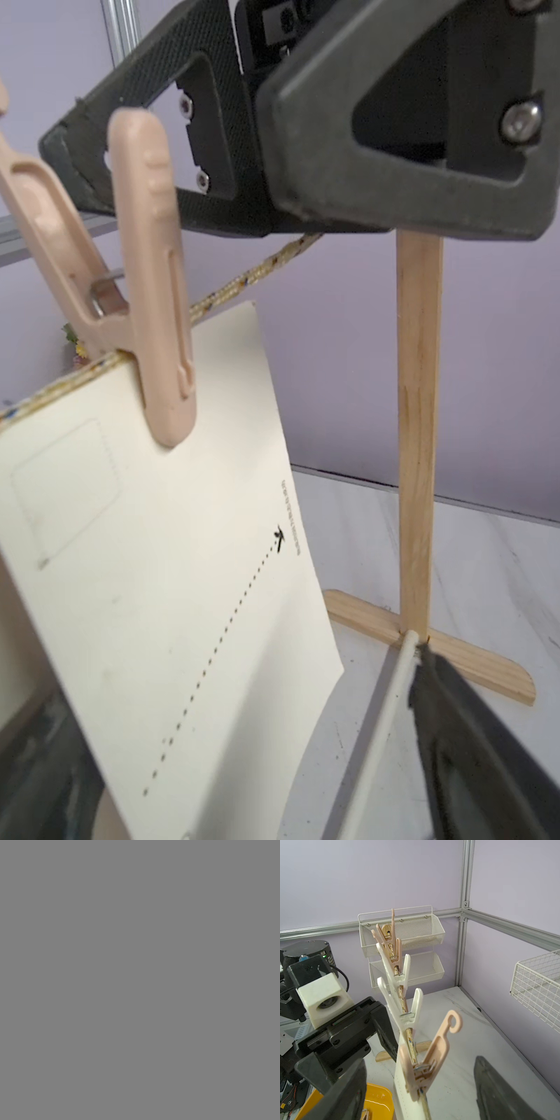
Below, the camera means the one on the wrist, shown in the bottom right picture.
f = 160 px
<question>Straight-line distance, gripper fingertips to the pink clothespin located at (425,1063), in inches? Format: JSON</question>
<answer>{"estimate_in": 1.0}</answer>
